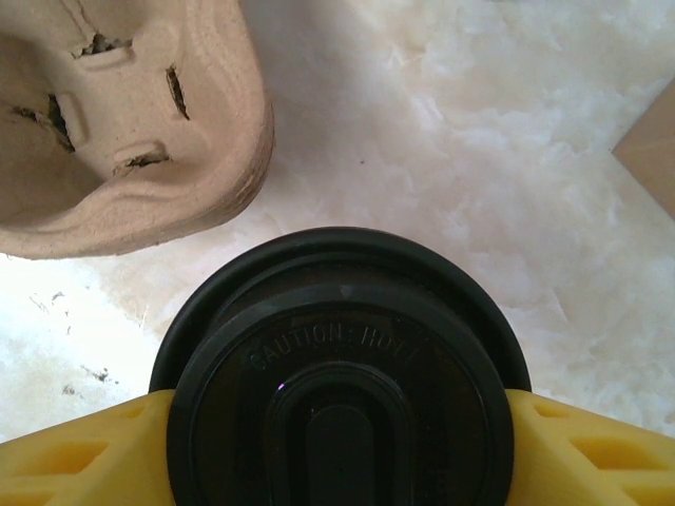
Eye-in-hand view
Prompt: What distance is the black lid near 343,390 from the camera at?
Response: 7.8 cm

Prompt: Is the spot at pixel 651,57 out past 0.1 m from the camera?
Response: Yes

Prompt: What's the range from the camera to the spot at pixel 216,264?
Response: 20.7 cm

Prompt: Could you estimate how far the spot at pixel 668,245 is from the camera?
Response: 24.1 cm

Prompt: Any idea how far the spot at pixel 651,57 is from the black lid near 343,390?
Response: 27.0 cm

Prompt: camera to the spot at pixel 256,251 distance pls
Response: 9.2 cm

